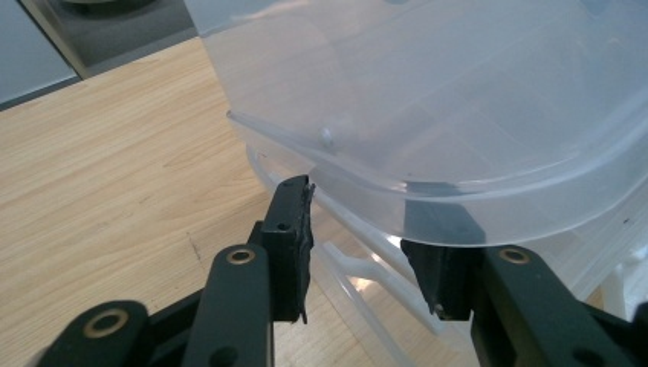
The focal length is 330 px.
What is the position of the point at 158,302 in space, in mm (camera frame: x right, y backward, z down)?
(-126, -249, 89)

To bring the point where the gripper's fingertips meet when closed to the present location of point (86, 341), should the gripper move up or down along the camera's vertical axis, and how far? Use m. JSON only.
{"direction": "down", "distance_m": 0.017}

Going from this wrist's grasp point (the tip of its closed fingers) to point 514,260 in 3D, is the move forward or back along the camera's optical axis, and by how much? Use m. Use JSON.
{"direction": "back", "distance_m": 0.043}

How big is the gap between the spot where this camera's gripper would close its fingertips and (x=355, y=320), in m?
0.158

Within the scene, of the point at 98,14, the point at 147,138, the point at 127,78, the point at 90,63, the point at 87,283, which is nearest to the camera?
the point at 87,283

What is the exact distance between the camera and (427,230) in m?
0.081

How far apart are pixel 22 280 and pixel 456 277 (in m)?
0.328

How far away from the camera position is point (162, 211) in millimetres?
292

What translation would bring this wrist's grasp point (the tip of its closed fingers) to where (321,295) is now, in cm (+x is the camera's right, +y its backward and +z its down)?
(-1.2, -13.8, 7.8)

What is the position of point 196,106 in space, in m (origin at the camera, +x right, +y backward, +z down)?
(-0.142, -0.366, -0.085)

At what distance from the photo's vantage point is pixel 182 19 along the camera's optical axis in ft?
4.952

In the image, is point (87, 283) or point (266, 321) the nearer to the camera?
point (266, 321)

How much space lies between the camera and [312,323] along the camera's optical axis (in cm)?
24.0

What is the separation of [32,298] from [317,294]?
21.7cm

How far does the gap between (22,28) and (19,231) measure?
44.98 inches

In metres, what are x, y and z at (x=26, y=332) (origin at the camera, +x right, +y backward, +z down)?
(-0.215, -0.238, 0.107)

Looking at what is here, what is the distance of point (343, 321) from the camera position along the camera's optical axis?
24.1 cm

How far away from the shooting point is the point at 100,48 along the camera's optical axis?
140.0cm

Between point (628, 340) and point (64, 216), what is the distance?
14.40 inches

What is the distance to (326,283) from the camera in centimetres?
25.6

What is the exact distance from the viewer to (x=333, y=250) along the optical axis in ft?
0.892

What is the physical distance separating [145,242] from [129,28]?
5.210ft

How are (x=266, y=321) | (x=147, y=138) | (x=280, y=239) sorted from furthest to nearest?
(x=147, y=138) > (x=280, y=239) > (x=266, y=321)

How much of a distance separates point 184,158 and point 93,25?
163.3cm

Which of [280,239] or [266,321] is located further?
[280,239]

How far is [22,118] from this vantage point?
359 millimetres

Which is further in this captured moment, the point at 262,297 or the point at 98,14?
the point at 98,14
